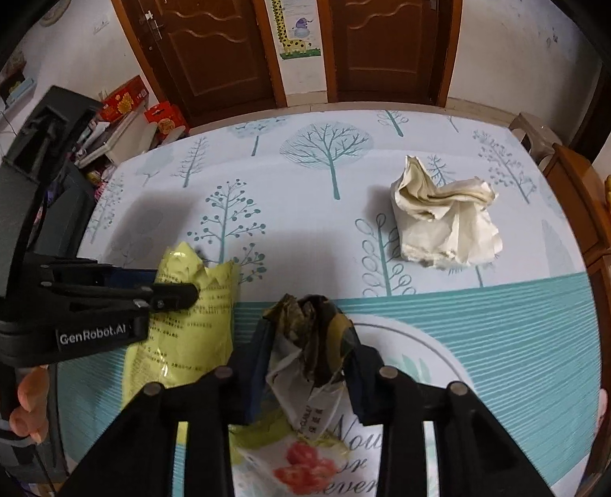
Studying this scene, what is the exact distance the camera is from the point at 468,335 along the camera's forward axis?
0.438 feet

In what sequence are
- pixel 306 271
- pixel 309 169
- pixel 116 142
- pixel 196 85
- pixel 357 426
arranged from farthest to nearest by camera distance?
pixel 196 85 → pixel 116 142 → pixel 309 169 → pixel 306 271 → pixel 357 426

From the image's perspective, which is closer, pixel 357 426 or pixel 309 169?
pixel 357 426

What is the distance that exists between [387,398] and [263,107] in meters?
1.858

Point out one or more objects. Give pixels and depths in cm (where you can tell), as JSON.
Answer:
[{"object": "crumpled white paper wad", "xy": [446, 225], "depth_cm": 14.3}, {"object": "wooden cabinet", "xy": [580, 197]}, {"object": "packet", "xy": [197, 335], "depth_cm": 13.5}]

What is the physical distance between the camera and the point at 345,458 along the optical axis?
0.106 meters

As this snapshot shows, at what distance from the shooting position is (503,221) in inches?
6.71

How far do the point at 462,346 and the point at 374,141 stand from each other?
211 mm

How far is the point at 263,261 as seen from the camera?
0.595 feet

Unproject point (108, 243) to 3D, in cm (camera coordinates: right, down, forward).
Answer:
(-23.7, -1.1, 22.1)

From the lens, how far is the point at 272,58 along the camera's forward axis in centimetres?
115.9

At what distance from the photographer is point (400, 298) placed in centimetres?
15.5

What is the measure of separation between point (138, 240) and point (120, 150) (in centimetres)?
147.4

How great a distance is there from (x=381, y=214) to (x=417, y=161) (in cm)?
6.4

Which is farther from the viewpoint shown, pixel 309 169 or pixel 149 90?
pixel 149 90

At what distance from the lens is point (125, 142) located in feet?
3.716

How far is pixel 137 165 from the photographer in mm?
288

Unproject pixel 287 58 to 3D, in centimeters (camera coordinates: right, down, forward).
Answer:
(-10.8, -119.6, 117.2)
